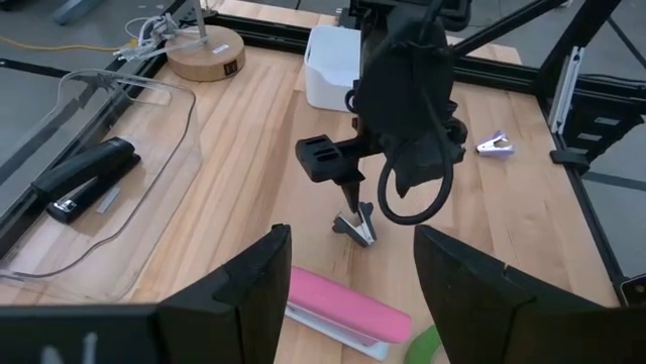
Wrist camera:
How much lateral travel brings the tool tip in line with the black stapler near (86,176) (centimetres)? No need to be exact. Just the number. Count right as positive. -30
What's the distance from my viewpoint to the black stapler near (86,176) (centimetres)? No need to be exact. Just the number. 39
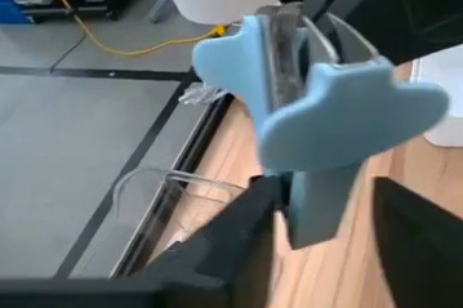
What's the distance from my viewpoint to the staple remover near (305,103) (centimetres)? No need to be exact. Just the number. 8
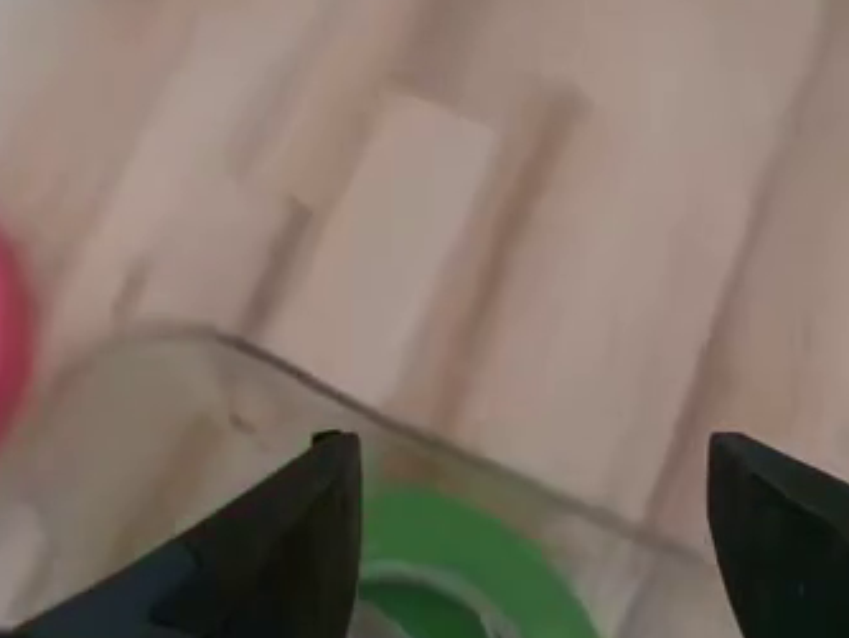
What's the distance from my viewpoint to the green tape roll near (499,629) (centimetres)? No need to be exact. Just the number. 21
